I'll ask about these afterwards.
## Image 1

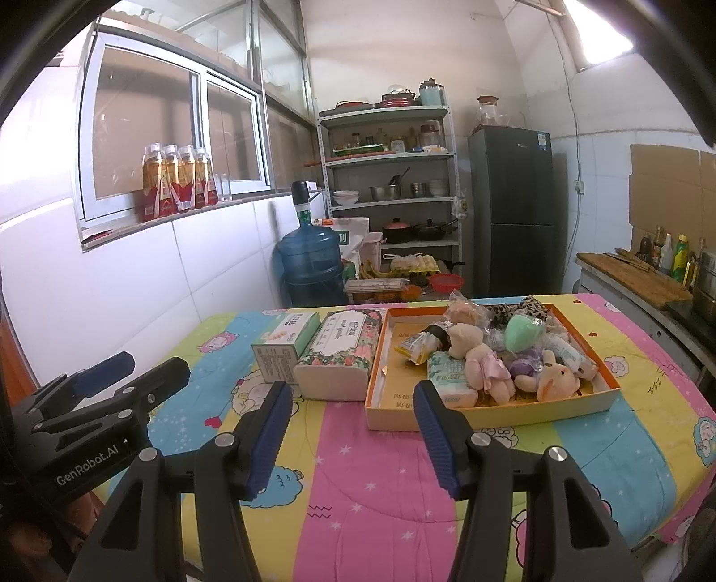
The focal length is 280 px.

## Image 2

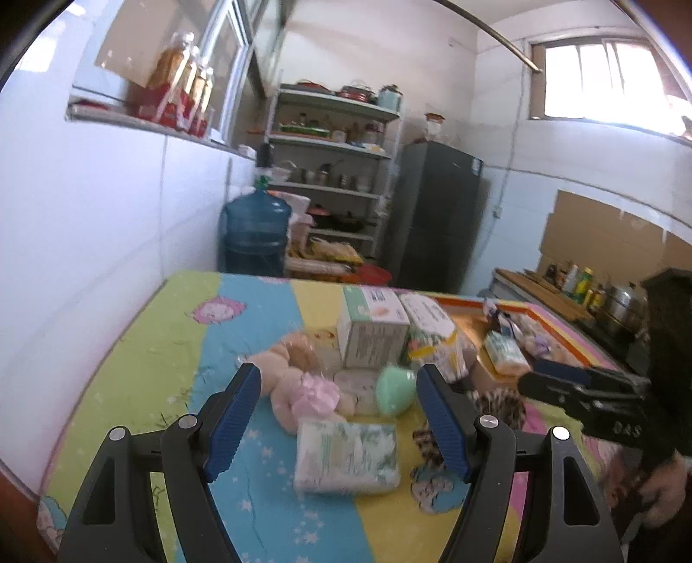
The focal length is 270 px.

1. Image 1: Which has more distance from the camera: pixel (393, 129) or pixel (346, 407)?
pixel (393, 129)
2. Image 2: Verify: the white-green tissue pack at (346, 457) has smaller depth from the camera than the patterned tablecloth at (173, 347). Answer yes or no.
yes
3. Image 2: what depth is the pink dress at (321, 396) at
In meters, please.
0.22 m
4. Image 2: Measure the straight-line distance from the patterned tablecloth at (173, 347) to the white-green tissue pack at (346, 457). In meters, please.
0.23 m
